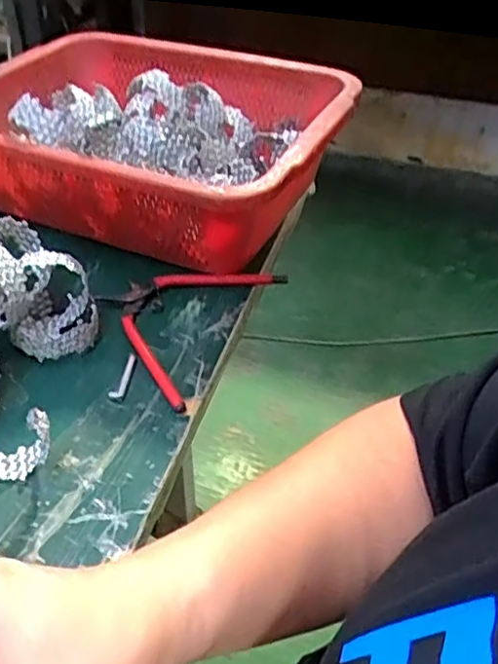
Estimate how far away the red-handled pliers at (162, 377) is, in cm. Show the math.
Edge pixels: (95, 299), (287, 277)
Actual size across the line of sight ≈ 15.0 cm
Apparent size = √((287 - 95)² + (299 - 277)²) = 193 px
Focal length ≈ 630 px
Depth = focal length × actual size / apparent size = 630 × 15.0 / 193 = 49.0 cm
